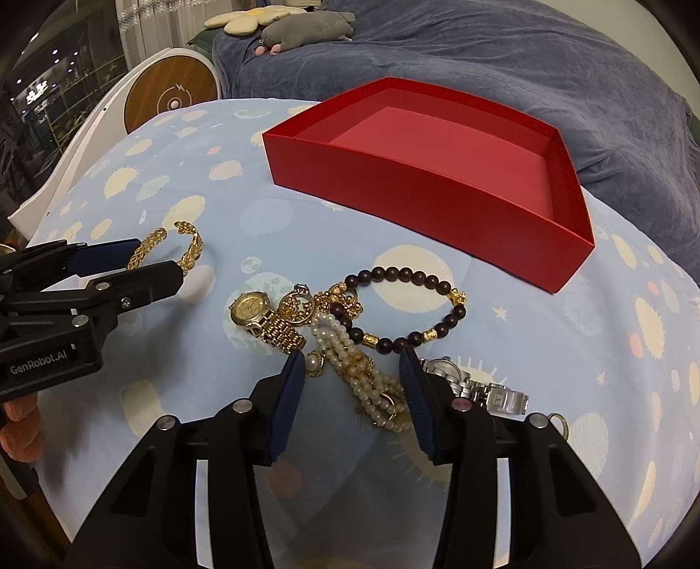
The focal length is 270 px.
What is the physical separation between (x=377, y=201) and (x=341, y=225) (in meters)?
0.029

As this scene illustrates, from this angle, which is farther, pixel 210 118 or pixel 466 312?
pixel 210 118

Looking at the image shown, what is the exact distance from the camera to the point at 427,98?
0.281 meters

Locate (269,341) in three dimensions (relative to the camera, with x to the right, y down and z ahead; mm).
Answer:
(-41, 29, 131)

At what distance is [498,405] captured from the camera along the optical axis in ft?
0.330

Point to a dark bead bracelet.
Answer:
(394,274)

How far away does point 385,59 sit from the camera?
0.635m

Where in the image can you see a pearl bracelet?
(346, 346)

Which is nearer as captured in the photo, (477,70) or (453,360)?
(453,360)

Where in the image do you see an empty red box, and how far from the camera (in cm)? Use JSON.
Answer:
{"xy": [416, 193], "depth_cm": 15.3}

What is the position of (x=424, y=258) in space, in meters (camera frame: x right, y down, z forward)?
(0.047, -0.016, 0.165)

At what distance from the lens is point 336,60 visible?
66.5 centimetres

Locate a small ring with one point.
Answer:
[558, 420]

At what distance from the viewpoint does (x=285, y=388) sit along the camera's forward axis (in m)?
0.087

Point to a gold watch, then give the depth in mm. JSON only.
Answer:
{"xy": [250, 309], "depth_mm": 132}

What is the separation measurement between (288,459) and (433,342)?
0.093 m

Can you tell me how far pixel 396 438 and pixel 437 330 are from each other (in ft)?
0.192

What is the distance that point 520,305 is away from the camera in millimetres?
144

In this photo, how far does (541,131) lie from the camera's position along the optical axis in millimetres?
229

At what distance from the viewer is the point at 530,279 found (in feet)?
0.488

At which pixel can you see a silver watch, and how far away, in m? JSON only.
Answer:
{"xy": [481, 390], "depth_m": 0.106}

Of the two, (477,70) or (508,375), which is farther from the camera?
(477,70)

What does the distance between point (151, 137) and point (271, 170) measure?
327 millimetres
